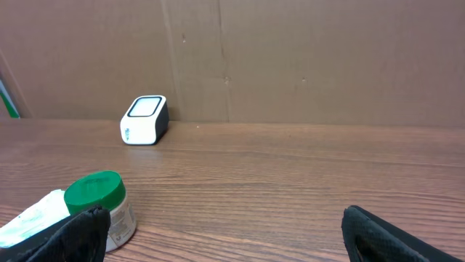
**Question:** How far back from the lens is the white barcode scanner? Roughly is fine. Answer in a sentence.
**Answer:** The distance from the camera to the white barcode scanner is 22 inches.

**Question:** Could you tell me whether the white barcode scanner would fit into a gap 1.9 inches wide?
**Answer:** No

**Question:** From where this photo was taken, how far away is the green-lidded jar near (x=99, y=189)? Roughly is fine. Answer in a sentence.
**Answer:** The camera sees the green-lidded jar near (x=99, y=189) at a depth of 11 inches.

